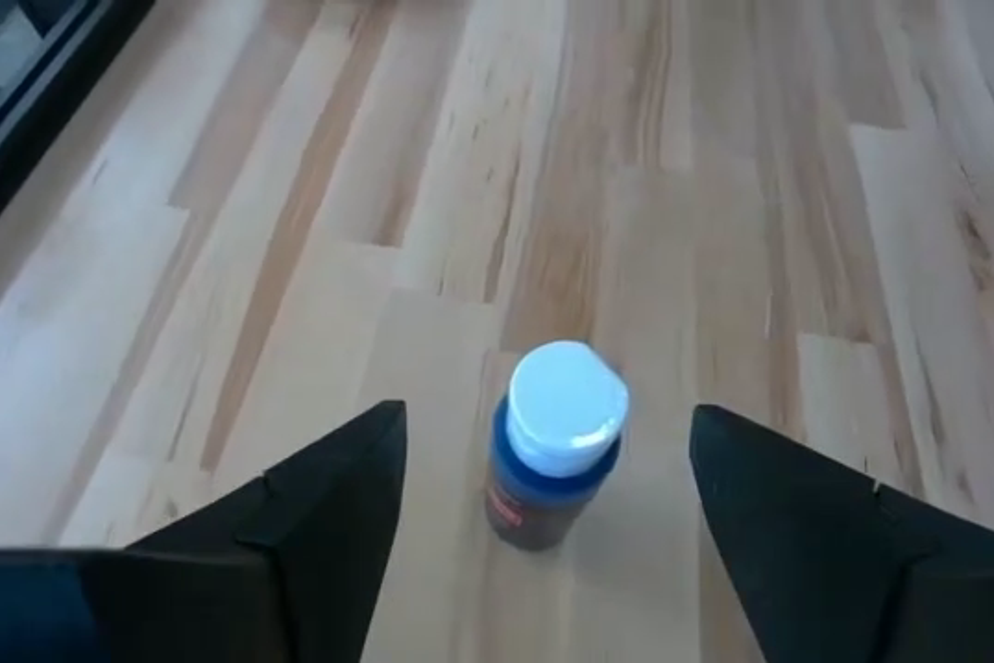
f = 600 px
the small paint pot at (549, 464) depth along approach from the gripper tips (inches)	1
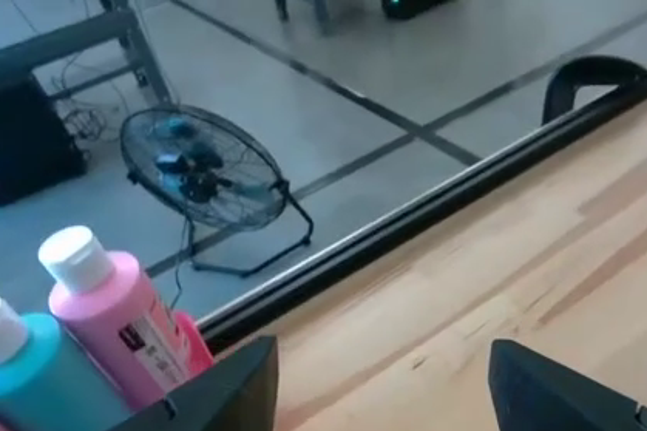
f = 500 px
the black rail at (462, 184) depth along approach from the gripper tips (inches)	15
